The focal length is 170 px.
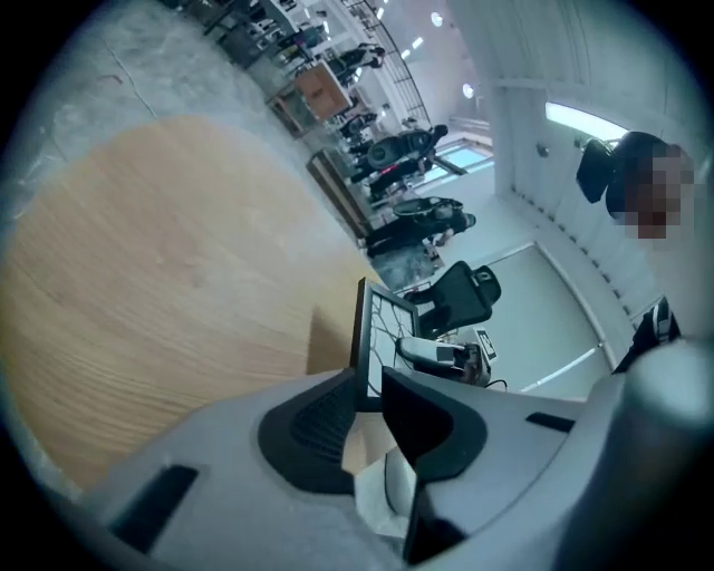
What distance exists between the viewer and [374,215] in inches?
104.04

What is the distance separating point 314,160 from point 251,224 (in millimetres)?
1968

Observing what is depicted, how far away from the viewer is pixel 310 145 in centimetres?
181.8

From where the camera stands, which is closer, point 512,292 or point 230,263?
point 230,263

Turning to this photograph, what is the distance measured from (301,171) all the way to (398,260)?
4.885 ft

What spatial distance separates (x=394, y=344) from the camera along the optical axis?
189mm

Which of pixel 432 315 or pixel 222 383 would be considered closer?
pixel 222 383

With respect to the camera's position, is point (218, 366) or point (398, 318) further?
point (398, 318)

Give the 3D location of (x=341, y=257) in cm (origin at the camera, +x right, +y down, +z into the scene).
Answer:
(-4.4, -6.4, 36.8)

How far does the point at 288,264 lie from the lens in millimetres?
205

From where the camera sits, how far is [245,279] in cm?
14.1

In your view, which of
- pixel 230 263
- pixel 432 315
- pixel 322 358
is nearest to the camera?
pixel 230 263

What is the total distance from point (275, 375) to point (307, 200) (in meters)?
0.313

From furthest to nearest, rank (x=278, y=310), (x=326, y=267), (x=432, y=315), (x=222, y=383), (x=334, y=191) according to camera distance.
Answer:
(x=334, y=191) > (x=432, y=315) > (x=326, y=267) > (x=278, y=310) > (x=222, y=383)

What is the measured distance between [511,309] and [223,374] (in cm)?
262.2

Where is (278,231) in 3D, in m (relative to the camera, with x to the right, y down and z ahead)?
(-0.111, -0.073, 0.204)

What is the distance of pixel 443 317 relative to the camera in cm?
119.2

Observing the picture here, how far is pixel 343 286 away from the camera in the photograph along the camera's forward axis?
324mm

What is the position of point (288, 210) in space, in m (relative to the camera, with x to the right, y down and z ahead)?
(-0.116, -0.120, 0.240)

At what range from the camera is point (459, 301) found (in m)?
1.123

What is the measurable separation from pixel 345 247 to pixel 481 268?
1192mm

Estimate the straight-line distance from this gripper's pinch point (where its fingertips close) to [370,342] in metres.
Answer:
0.057

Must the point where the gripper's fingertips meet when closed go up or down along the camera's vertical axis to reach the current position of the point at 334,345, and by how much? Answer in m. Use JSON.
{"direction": "down", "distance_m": 0.032}

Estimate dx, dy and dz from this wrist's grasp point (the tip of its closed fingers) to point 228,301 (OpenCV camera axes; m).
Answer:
(-0.118, -0.040, 0.008)

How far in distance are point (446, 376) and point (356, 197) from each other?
247.3 centimetres

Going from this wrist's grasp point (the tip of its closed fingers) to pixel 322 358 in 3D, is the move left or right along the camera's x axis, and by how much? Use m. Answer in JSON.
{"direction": "left", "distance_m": 0.058}

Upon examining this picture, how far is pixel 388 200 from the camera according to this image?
2.846m
